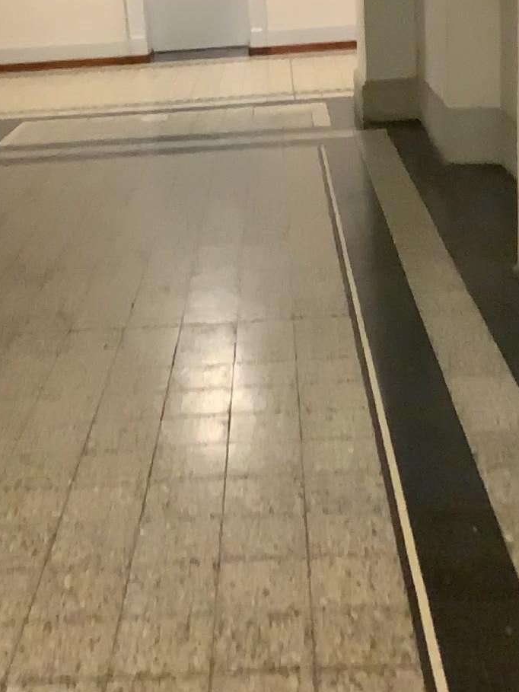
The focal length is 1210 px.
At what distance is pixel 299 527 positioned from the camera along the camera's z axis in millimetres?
2909

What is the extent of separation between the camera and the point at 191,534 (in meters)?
2.91

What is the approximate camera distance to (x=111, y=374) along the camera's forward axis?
12.8 ft

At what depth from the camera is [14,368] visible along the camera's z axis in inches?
157

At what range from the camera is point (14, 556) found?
2.85 m

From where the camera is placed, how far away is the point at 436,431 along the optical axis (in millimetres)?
3366

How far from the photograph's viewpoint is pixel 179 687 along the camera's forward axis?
2.37 metres

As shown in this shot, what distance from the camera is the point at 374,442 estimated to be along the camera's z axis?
3.31 meters

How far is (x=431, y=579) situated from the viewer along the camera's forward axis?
2678 mm
